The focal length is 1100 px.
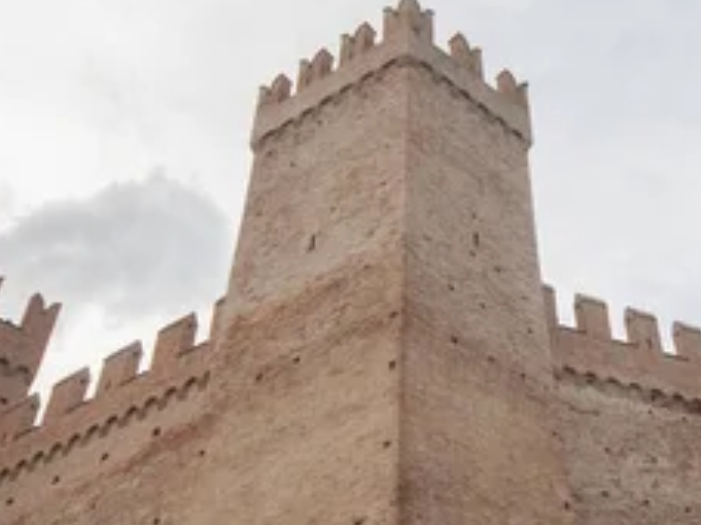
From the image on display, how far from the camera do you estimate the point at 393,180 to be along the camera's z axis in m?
18.1

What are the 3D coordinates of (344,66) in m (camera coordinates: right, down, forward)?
(-0.07, -3.76, 21.30)

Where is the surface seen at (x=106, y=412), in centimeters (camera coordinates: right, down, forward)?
(-455, 285, 2168)

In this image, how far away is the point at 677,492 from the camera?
63.1 feet

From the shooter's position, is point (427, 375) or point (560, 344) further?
point (560, 344)

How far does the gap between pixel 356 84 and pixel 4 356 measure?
1085 centimetres

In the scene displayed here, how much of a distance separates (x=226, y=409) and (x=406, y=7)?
28.1 ft

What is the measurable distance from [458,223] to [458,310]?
193cm

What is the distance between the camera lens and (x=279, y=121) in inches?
856

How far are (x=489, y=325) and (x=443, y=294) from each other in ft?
3.02

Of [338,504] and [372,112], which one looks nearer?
[338,504]

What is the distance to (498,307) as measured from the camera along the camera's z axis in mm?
17370

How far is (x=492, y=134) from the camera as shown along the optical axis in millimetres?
20466

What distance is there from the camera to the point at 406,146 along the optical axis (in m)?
18.5

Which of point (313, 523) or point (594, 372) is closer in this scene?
point (313, 523)

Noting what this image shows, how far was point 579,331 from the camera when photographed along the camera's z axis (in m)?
20.8

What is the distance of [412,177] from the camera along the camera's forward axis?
59.0ft

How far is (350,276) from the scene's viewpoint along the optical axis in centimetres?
1713

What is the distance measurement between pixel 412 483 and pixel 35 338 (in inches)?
594

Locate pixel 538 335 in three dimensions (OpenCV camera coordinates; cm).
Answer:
(307, 118, 1761)

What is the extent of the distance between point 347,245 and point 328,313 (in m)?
1.35
